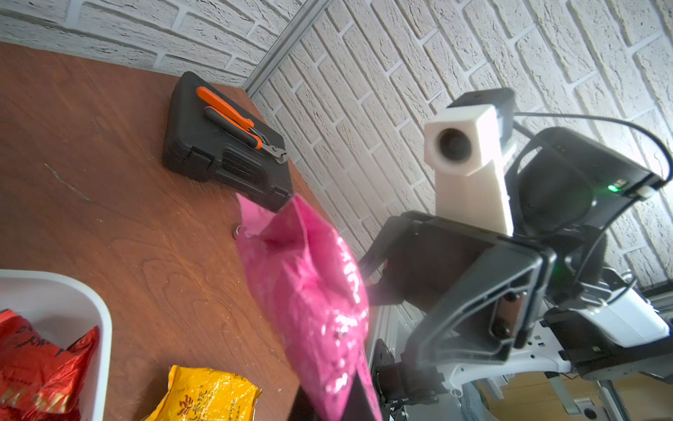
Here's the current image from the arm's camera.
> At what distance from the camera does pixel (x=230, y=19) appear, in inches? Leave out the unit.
19
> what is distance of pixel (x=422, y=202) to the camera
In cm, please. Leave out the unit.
64
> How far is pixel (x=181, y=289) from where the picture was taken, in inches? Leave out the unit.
12
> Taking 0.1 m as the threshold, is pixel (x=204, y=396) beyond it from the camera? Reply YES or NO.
YES
